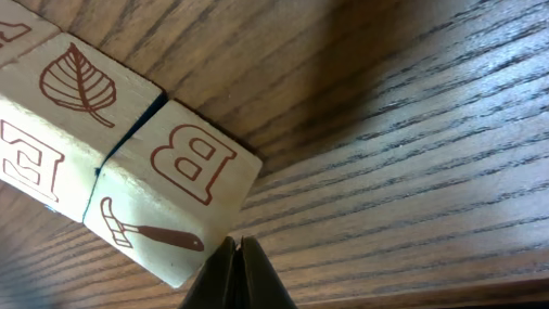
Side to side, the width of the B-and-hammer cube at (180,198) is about 3.2 cm.
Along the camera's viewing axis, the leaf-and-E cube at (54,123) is 7.9 cm out.
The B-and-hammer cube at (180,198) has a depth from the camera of 8.0 cm.
